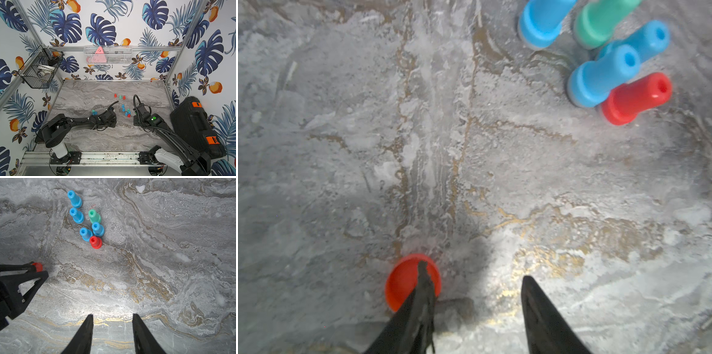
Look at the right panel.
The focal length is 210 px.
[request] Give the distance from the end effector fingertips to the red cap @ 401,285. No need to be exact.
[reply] ~4 centimeters
